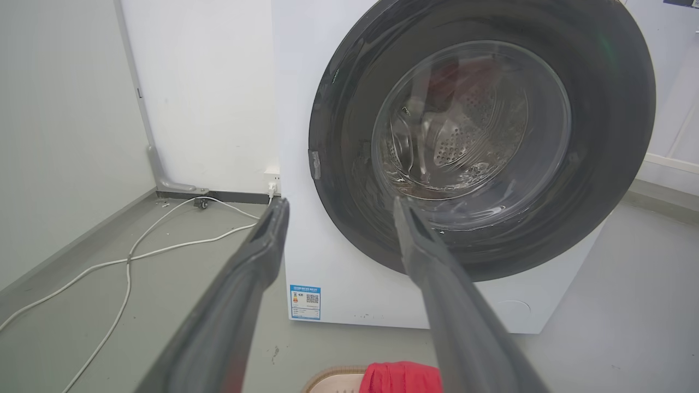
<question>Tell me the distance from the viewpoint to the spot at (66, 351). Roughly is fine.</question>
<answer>The spot at (66, 351) has a depth from the camera of 573 millimeters.</answer>
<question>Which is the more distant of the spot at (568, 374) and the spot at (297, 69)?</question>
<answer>Between the spot at (568, 374) and the spot at (297, 69), the more distant from the lens is the spot at (568, 374).</answer>
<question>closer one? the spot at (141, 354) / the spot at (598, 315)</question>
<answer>Checking the spot at (141, 354) against the spot at (598, 315), the one with less depth is the spot at (141, 354).</answer>
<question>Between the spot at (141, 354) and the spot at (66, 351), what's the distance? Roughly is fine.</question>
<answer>The 3D distance between the spot at (141, 354) and the spot at (66, 351) comes to 182 millimeters.</answer>
